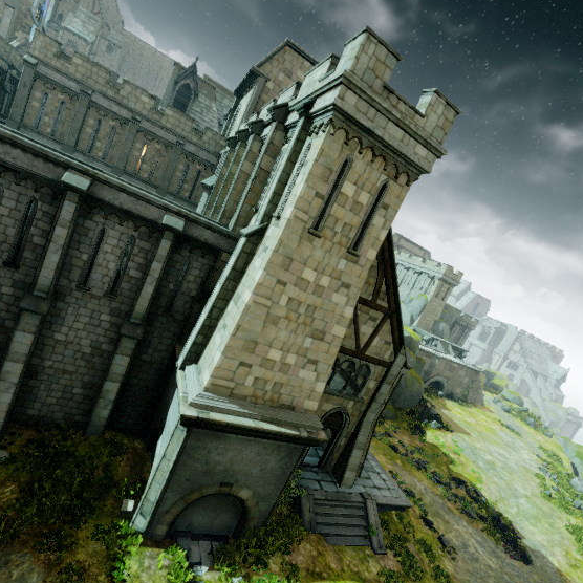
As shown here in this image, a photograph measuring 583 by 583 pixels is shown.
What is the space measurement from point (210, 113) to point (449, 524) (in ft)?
156

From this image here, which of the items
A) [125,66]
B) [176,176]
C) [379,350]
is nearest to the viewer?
[379,350]

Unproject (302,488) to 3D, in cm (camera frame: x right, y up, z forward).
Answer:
(52, -896, 1490)

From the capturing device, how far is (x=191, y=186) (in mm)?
27422

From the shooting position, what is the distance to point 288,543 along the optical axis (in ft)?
41.7

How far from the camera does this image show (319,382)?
12.0 metres

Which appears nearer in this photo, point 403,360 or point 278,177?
point 278,177

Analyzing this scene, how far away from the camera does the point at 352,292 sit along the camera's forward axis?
38.5 feet

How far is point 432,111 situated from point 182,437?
12.7 meters

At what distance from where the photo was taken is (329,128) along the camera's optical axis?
9932mm

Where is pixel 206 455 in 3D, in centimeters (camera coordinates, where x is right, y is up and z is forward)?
(-276, -535, 1071)

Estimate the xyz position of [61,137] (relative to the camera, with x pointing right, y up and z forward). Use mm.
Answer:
(-15950, 10607, 23805)

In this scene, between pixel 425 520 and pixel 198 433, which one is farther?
pixel 425 520

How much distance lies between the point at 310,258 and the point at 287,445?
6.63 metres

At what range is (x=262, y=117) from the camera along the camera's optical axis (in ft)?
58.7

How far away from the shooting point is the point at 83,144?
24.3 meters

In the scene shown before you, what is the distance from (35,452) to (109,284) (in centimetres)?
659

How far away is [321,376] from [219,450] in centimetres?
422

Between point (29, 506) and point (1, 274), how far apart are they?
7703mm

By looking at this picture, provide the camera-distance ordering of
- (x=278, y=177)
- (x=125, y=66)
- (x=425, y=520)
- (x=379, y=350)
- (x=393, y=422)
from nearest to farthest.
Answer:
(x=278, y=177) < (x=379, y=350) < (x=425, y=520) < (x=393, y=422) < (x=125, y=66)

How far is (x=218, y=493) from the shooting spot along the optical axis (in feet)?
37.2

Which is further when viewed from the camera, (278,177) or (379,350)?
(379,350)

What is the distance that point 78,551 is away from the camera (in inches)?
376
